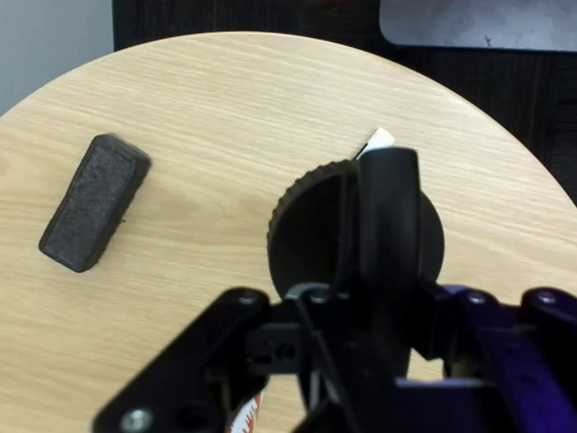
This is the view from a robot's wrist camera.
- The dark eraser-like block and the lid: which is further from the camera?
= dark eraser-like block
- What is the longest measurement of the dark eraser-like block (inches)? Roughly is fine. Just the number.
= 5
- Any idea how far the lid located at (306, 232) is from the dark eraser-like block located at (94, 202) (inches)? Roughly is fine. Just the number.
= 12
